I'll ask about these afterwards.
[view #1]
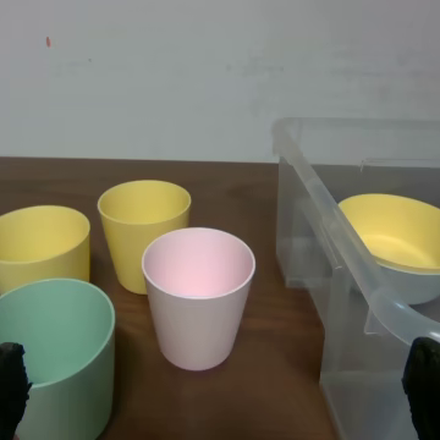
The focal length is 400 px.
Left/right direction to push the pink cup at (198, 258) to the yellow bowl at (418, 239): right.
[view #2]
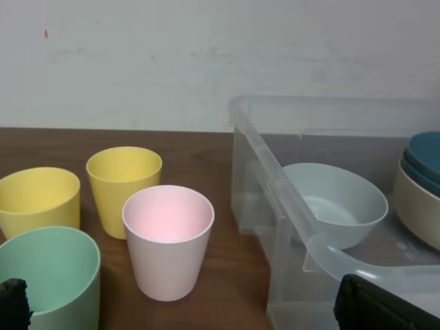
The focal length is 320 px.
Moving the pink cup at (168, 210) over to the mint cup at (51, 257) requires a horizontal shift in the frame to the left.
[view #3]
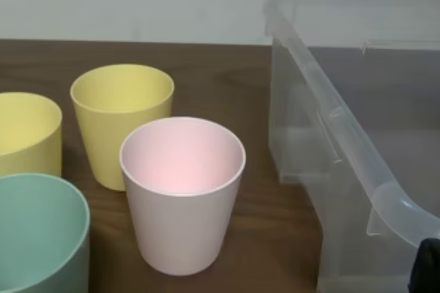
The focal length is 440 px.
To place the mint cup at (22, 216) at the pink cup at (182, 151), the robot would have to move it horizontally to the right in the image.
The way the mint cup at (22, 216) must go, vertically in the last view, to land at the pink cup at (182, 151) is up.
